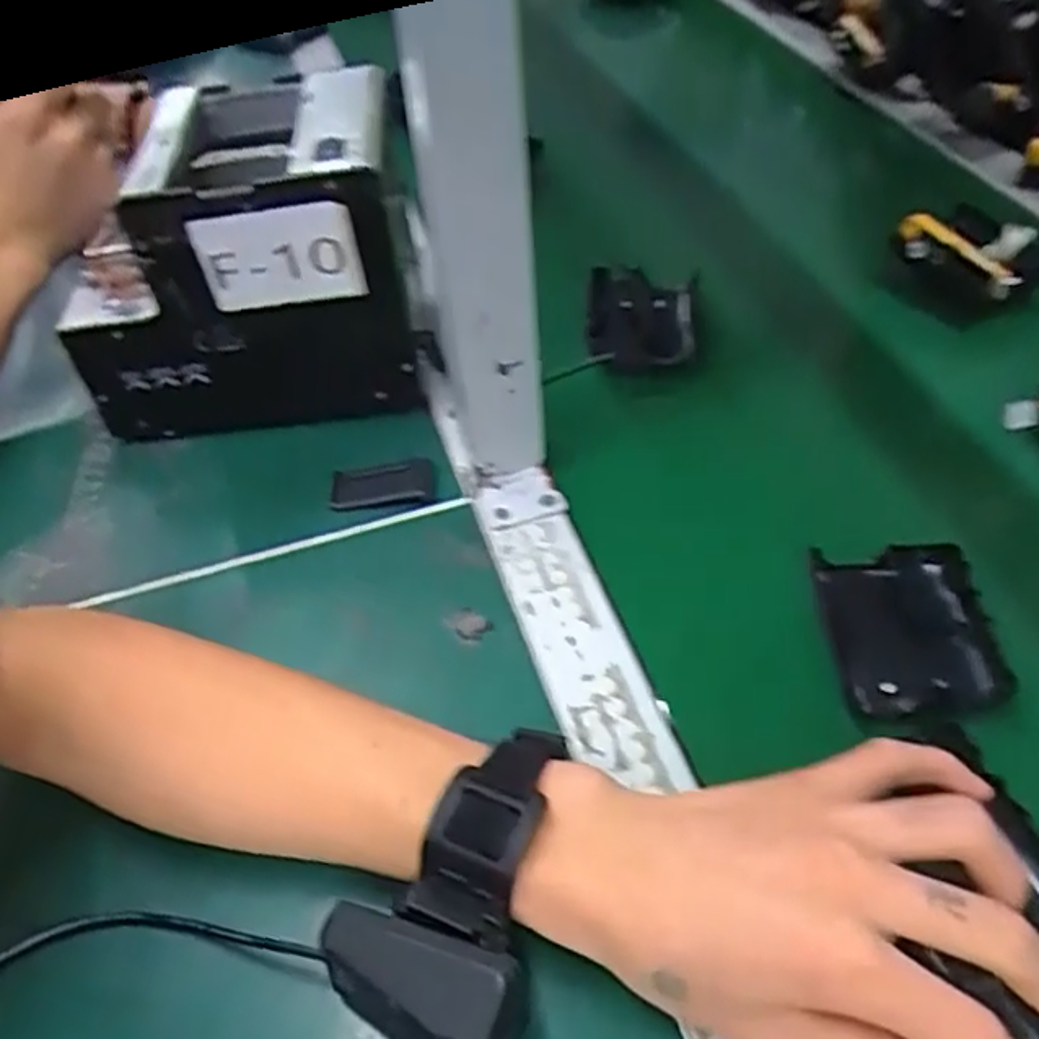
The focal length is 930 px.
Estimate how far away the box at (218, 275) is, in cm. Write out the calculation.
Endpoints: (234, 89), (234, 431)
Real size ≈ 19.0 cm
Apparent size = 431 − 89 = 342 px
Depth = focal length × real size / apparent size = 930 × 19.0 / 342 = 51.7 cm
